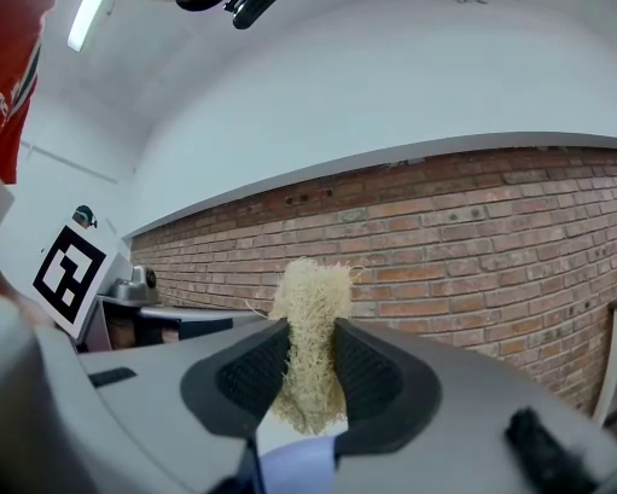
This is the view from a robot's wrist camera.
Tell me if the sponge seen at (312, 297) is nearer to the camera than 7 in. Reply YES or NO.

YES.

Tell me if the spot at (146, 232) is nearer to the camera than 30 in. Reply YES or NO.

NO.

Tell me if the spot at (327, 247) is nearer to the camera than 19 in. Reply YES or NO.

NO.

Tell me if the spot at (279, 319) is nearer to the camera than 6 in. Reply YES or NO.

YES.

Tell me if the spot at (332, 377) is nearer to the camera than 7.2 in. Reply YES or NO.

YES.

